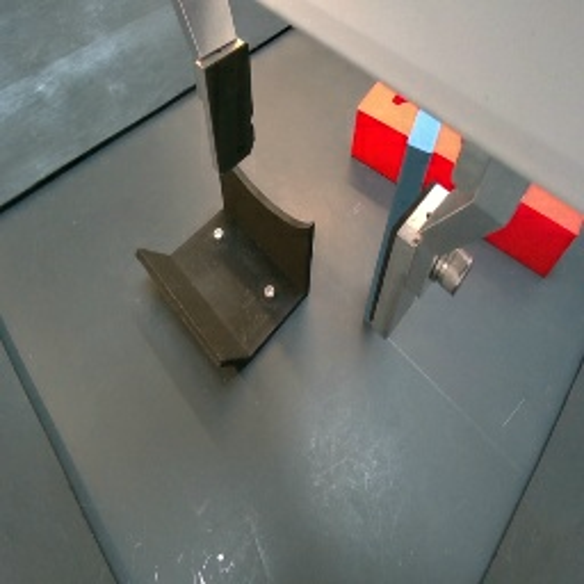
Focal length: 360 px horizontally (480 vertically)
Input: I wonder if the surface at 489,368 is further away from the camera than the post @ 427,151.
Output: Yes
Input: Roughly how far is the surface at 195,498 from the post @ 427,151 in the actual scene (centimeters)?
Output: Around 24.1 centimeters
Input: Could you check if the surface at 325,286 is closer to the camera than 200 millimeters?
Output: No
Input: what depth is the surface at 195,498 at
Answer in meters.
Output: Around 0.266 meters
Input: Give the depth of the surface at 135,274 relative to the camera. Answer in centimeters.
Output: Around 35.3 centimeters
